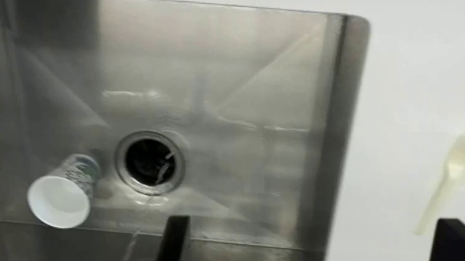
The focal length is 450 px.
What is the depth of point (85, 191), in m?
0.674
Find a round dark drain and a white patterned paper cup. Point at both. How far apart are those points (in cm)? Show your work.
Round dark drain: pixel (149, 154), depth: about 75.5 cm
White patterned paper cup: pixel (61, 191), depth: about 67.0 cm
Offset in the image plane: about 13.0 cm
Depth offset = 75.5 - 67.0 = 8.5 cm
Straight-line distance = sqrt(offset in the image plane^2 + depth offset^2) = sqrt(13.0^2 + 8.5^2) = 15.5 cm
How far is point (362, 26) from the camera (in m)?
0.516
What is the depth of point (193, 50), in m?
0.662
